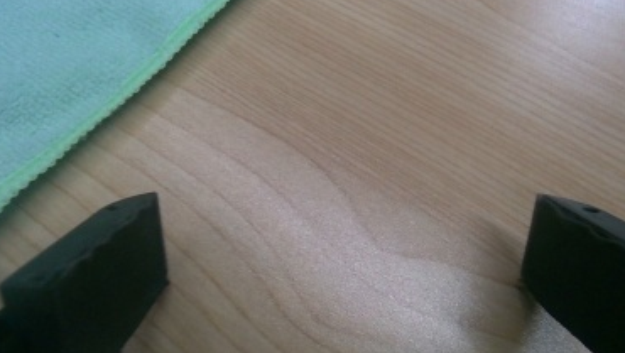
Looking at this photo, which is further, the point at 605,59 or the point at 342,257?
the point at 605,59

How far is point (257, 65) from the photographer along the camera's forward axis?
5.00 inches

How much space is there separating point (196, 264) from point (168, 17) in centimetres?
9.2

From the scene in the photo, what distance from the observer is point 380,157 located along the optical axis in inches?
4.41

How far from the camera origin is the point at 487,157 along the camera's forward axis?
0.113 m

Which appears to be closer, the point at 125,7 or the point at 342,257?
the point at 342,257

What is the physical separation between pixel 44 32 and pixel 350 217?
0.128 m

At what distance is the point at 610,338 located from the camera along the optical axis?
64 millimetres

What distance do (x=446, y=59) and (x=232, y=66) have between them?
0.245 ft

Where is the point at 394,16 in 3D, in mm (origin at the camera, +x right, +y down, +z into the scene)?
(31, -60, 139)

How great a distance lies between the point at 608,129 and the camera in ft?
0.386

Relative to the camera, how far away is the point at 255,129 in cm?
11.6

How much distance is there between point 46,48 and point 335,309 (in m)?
0.132

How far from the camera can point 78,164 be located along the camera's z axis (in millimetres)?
109

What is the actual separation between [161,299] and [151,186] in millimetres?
33

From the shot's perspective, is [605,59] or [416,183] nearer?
[416,183]

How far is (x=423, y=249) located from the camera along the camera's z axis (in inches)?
3.94

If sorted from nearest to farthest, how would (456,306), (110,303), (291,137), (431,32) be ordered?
(110,303)
(456,306)
(291,137)
(431,32)

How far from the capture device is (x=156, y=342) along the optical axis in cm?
8.9

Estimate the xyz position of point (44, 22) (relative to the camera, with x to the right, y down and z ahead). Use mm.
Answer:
(-98, -56, 134)

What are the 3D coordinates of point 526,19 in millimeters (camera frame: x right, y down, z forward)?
(80, -59, 138)

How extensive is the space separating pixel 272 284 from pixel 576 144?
0.338 ft

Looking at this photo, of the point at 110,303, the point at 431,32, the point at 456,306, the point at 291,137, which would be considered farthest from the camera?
the point at 431,32
